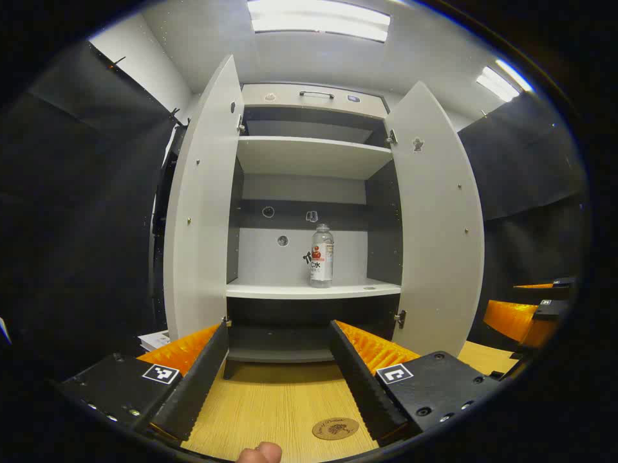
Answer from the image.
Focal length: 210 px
What's the distance to the spot at pixel column 225, row 213 from the camera position, in cm?
Depth: 40.7 centimeters.
The spot at pixel column 248, row 329 or the spot at pixel column 150, row 208: which one is nearer the camera?
The spot at pixel column 248, row 329 is closer.
What is the distance between the camera and the spot at pixel column 408, row 166, in cm?
That's 48.1 centimeters.
How far is the spot at pixel column 246, row 316 from where the picture was taken, in cm?
66.1 centimeters.
So how far away from us is the spot at pixel column 103, row 240 in this picture, in cm?
I'd say 52.3 centimeters.
I want to know how far the spot at pixel column 248, row 329 is from the spot at pixel column 344, row 105. I need it in cm.
It comes to 90.3 centimeters.
